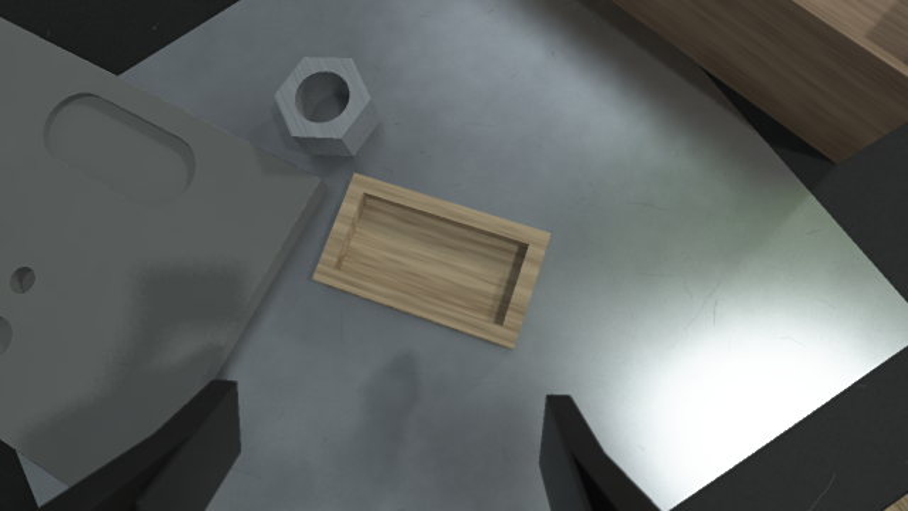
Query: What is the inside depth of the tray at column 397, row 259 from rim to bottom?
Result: 8 millimetres.
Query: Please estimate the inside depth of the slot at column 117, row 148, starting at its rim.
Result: 3 millimetres.
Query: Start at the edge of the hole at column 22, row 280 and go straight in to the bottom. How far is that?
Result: 6 millimetres.
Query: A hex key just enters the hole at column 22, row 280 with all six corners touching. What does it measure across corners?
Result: 12 millimetres.
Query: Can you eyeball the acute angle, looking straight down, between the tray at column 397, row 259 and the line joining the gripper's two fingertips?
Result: 17 degrees.
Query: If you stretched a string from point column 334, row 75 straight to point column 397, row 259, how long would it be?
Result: 88 millimetres.
